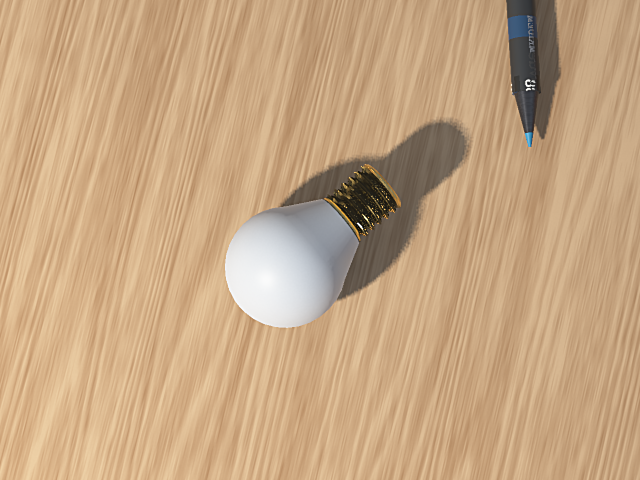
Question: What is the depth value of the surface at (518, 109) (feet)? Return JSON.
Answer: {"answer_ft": 4}

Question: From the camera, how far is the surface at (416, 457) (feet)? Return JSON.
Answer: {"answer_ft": 4}

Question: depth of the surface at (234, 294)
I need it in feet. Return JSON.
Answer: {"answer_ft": 4}

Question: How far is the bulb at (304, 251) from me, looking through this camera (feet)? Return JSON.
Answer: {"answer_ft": 4}

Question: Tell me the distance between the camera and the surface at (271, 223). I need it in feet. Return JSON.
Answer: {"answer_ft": 4}

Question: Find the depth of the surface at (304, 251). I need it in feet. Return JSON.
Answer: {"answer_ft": 4}

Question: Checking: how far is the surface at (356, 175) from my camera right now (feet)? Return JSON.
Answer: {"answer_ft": 4}

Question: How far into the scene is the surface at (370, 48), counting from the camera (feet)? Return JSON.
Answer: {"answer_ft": 4}

